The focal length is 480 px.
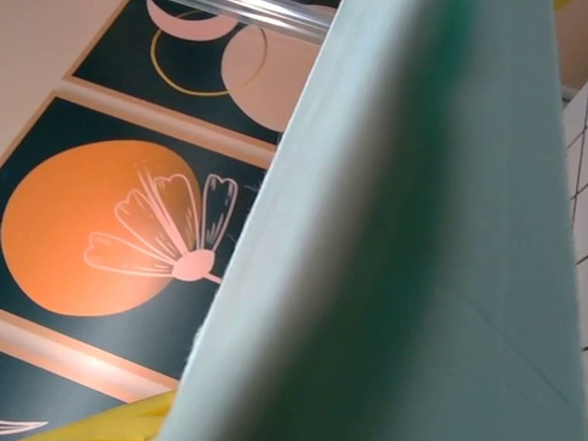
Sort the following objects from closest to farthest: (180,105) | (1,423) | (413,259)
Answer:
1. (413,259)
2. (1,423)
3. (180,105)

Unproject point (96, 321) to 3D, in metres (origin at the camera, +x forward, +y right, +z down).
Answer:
(0.595, -0.242, 0.124)

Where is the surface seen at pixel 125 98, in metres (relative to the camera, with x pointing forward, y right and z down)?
(0.745, -0.256, -0.187)

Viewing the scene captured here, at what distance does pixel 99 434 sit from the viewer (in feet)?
0.23

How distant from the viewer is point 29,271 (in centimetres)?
62.2

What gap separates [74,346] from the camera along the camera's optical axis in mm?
580

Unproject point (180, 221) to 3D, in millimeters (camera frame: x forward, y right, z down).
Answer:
(656, -154, 1)

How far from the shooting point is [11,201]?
66.7 centimetres

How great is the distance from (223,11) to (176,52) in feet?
0.37

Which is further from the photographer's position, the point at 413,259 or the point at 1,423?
the point at 1,423

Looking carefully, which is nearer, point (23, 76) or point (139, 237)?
point (139, 237)

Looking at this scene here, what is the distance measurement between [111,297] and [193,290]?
102 mm

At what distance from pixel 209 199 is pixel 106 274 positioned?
165 mm

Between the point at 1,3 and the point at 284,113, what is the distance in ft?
1.72

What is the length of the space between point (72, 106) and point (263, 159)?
0.993 feet

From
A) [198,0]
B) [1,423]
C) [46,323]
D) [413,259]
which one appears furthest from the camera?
[198,0]

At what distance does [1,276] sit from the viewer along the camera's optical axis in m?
0.62

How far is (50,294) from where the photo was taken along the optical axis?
0.61 m

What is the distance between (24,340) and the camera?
584mm

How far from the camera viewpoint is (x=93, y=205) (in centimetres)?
66.5

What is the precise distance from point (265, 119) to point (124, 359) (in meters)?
0.39

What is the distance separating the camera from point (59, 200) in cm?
66.7

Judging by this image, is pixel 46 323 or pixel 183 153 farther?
pixel 183 153
